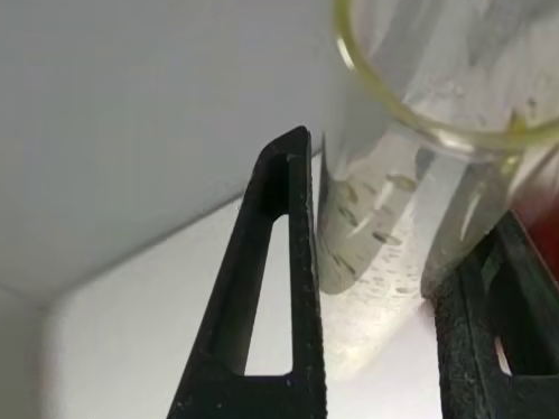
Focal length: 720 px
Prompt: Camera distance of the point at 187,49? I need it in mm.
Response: Approx. 420 mm.

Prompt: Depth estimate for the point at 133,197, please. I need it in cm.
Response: Approx. 51.4 cm.

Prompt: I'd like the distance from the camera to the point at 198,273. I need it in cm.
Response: Approx. 52.1 cm.

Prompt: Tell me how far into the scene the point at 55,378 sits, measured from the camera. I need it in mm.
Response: Approx. 557 mm.

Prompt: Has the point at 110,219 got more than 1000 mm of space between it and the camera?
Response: No.

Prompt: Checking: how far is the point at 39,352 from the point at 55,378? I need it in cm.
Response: Approx. 3.4 cm.

